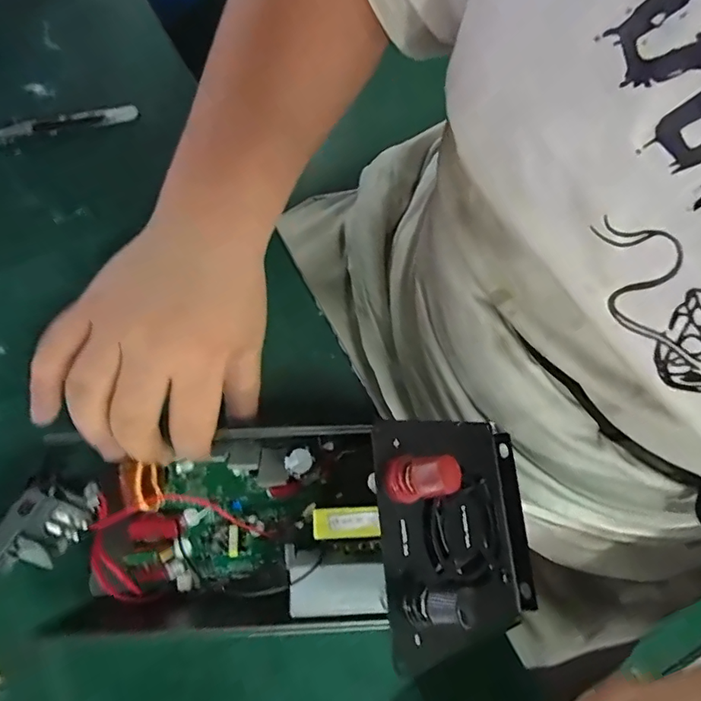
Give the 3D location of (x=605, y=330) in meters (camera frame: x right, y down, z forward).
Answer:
(0.124, -0.010, 0.239)

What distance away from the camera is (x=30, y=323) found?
0.345 m

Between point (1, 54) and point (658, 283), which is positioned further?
point (1, 54)

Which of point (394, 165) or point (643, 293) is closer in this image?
point (643, 293)

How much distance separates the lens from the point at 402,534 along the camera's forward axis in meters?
0.207

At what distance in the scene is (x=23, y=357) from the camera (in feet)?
1.107

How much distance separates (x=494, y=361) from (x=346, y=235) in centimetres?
21.0

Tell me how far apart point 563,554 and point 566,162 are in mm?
329

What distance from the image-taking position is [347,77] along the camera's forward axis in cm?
30.8

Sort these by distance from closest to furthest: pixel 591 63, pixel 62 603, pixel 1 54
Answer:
1. pixel 591 63
2. pixel 62 603
3. pixel 1 54

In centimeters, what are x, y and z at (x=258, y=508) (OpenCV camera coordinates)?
(-5.7, 9.8, 30.8)

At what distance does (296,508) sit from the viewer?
1.006 ft

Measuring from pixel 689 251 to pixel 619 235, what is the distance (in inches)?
1.11

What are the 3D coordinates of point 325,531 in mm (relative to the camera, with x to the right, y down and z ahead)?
(-13, 95, 258)

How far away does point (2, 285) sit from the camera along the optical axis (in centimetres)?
34.5

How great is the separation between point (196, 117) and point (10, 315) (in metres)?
0.190

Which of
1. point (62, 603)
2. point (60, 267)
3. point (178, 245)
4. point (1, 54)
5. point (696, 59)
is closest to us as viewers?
point (696, 59)

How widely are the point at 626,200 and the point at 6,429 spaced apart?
36.9 cm

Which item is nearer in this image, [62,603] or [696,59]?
[696,59]

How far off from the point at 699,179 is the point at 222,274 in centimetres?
22.3

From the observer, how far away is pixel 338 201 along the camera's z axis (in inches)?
20.03

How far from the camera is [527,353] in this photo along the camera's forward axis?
0.946 ft

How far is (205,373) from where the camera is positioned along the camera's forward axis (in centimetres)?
24.5
